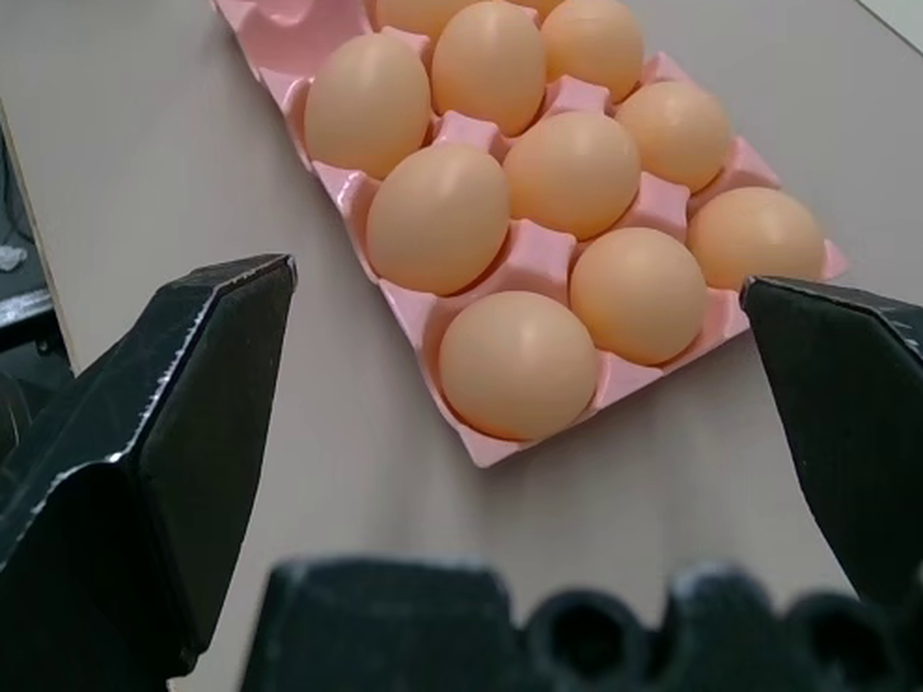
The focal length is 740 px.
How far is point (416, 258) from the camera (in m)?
0.20
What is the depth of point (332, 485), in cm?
19.8
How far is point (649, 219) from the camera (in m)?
0.22
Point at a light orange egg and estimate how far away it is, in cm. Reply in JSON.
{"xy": [487, 62], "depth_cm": 23.7}
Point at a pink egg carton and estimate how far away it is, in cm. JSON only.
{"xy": [288, 6], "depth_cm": 29.6}
